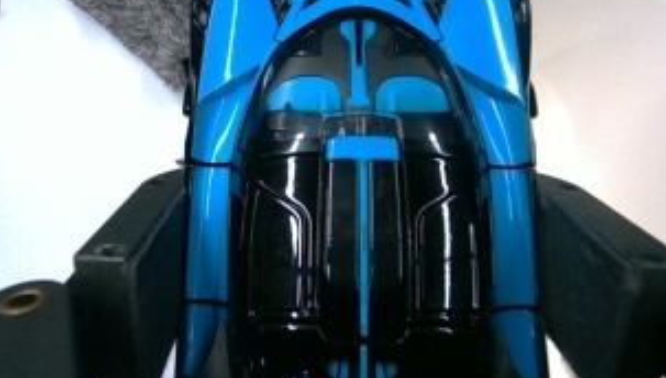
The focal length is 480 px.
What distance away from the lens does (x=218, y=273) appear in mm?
80

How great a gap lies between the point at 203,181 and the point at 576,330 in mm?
65

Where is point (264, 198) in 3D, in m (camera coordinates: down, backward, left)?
(0.002, -0.084, 0.012)

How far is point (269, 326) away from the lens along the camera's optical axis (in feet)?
0.265

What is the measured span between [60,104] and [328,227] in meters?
0.298

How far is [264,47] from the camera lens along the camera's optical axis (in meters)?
0.086

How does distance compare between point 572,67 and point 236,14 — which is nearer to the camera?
point 236,14

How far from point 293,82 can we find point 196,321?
45mm

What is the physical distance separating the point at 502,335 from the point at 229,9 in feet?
0.243

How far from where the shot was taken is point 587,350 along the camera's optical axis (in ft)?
0.244

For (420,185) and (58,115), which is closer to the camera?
(420,185)

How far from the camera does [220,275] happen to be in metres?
0.080

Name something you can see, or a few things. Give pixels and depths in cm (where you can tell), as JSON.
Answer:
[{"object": "car", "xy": [359, 97], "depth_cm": 8.6}, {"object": "tub", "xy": [634, 86]}]

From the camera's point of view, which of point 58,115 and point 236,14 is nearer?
point 236,14

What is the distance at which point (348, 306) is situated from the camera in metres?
0.078

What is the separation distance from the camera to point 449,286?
81 mm

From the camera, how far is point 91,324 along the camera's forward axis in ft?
0.211

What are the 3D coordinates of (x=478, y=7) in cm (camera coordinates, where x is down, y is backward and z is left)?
(-3.4, -8.8, -2.7)
